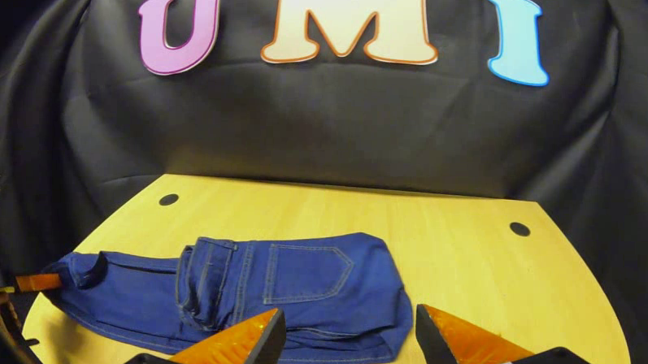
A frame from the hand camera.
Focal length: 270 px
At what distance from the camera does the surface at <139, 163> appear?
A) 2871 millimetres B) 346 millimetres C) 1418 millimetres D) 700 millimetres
D) 700 millimetres

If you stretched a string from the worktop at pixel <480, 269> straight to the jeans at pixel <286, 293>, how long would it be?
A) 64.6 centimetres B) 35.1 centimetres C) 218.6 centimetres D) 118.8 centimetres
B) 35.1 centimetres

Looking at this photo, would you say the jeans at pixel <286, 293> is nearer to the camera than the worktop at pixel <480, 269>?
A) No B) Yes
B) Yes

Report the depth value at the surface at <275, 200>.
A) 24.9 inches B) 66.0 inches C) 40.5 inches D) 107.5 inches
A) 24.9 inches

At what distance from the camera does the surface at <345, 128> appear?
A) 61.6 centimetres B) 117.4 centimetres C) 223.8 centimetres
A) 61.6 centimetres

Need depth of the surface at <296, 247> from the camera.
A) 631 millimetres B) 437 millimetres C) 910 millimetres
B) 437 millimetres

